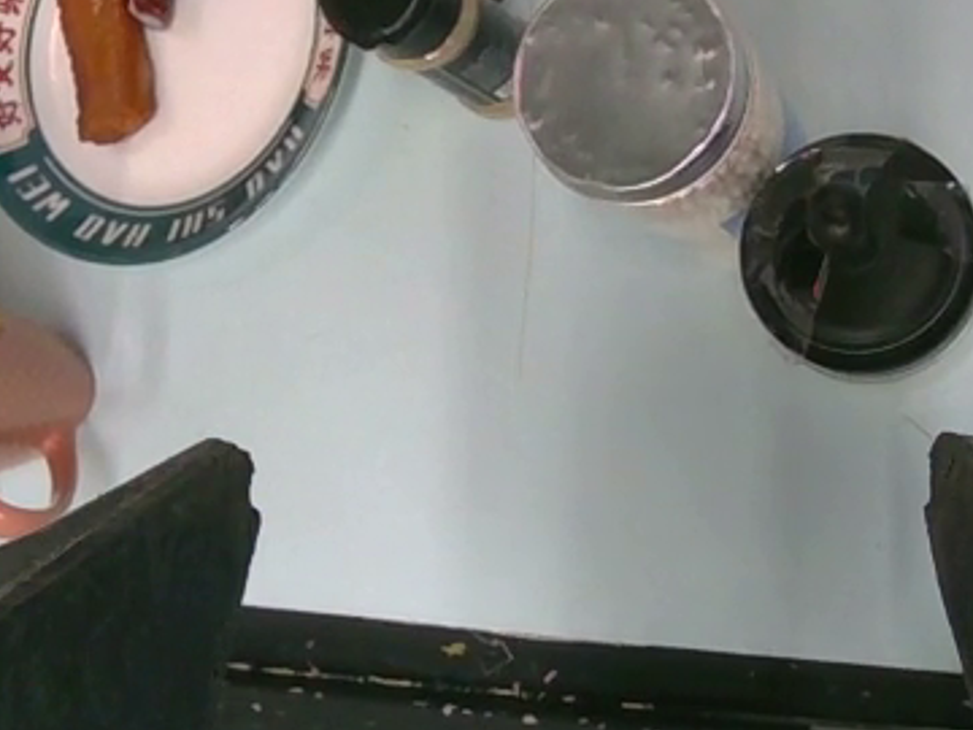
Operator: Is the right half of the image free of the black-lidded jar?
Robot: No
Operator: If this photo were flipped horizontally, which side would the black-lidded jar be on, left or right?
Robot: Left
